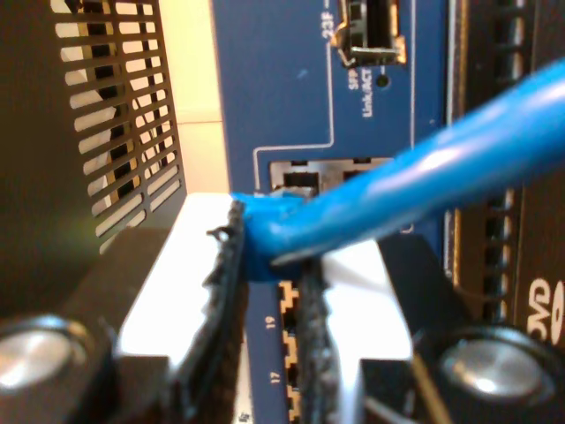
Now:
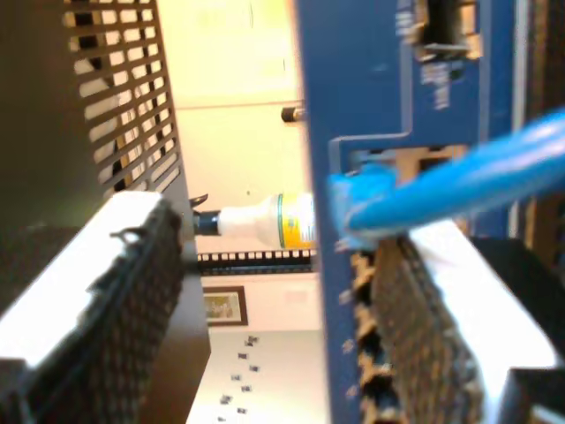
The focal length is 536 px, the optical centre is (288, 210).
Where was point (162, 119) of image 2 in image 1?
[164, 131]
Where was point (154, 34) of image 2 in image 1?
[157, 46]
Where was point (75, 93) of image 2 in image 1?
[64, 103]
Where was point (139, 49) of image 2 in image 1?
[142, 60]
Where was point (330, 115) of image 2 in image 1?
[250, 123]
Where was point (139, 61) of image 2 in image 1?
[141, 73]
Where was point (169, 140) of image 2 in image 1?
[170, 153]
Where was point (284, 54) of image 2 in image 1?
hidden
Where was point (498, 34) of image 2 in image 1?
[425, 36]
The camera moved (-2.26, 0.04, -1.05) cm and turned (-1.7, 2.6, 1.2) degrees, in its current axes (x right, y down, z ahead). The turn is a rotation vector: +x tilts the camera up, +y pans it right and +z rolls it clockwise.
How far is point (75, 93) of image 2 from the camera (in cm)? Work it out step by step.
Same point in image 1: (64, 103)
Lens distortion: small
With the camera's turn undone = (64, 103) rotated by (1.7, -2.6, -1.2) degrees = (31, 89)
Parallax in x = 31 - 75 = -44 px
Pixels from centre = 31 - 288 = -257 px
Depth = (focal length * move right - pixels from centre * move ahead) / parallax = (536 * (-2.26) - (-257) * (-1.05)) / (-44) = (-1211.36 - 269.85) / (-44) = -1481.21 / (-44) = 33.7 cm
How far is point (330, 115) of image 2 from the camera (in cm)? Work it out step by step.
Same point in image 1: (250, 123)
Lens distortion: small
With the camera's turn undone = (250, 123) rotated by (1.7, -2.6, -1.2) degrees = (223, 107)
Parallax in x = 223 - 330 = -107 px
Pixels from centre = 223 - 288 = -65 px
Depth = (focal length * move right - pixels from centre * move ahead) / parallax = (536 * (-2.26) - (-65) * (-1.05)) / (-107) = (-1211.36 - 68.25) / (-107) = -1279.61 / (-107) = 12.0 cm
